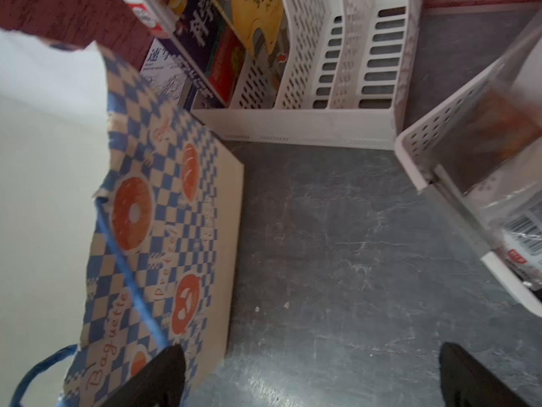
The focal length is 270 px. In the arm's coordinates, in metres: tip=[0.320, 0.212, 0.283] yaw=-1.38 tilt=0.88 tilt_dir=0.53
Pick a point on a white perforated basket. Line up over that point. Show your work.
White perforated basket: pixel (449, 108)
Going straight down, the gripper lands at: (390, 328)
Offset right in the image ≈ 0.094 m
Offset up in the image ≈ 0.223 m
Image right, in the arm's axes = (cos(yaw), sin(yaw)) = (cos(-1.38), sin(-1.38)) = (0.190, -0.982)
Image up, in the arm's axes = (-sin(yaw), cos(yaw)) = (0.982, 0.190)
Move = offset right * image right + offset up * image up = 0.094 * (0.190, -0.982) + 0.223 * (0.982, 0.190) = (0.237, -0.050) m
New position = tip + move = (0.320, 0.212) + (0.237, -0.050) = (0.557, 0.162) m
Length of the move = sqrt(0.237^2 + (-0.050)^2) = 0.242 m
Already lined up (within 0.02 m)? 0.242 >= 0.02, so no
